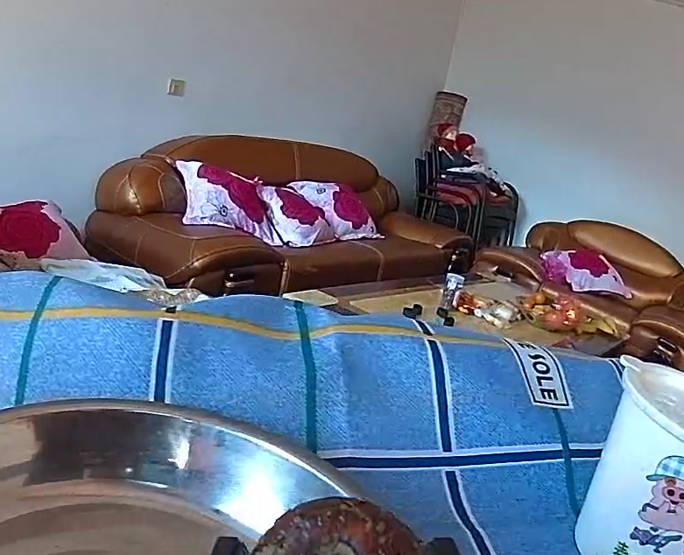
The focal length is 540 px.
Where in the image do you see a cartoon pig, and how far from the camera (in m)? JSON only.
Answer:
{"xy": [680, 486], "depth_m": 0.190}

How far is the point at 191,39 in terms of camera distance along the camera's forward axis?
8.642 feet

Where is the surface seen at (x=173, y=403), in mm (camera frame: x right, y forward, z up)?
(-85, 258, -62)

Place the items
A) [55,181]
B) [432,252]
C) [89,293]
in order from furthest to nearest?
[432,252]
[55,181]
[89,293]

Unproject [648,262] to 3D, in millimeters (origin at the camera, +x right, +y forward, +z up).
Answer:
(2032, 3209, 211)

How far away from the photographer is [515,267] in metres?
3.234

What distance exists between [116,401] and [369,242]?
2750 millimetres

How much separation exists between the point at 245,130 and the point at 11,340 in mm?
2979

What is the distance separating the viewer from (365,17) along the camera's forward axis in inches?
139.06

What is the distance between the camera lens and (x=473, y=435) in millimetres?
293

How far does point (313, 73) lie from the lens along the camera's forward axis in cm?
335.0

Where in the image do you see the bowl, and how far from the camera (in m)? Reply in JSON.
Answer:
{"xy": [19, 451], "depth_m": 0.201}

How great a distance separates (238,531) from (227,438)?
4.2cm

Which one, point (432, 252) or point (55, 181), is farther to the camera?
point (432, 252)

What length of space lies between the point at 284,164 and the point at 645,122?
268.4cm

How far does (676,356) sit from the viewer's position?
2.592 metres

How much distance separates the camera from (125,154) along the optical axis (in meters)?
2.541

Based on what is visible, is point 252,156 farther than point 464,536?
Yes

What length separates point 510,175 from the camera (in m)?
4.163
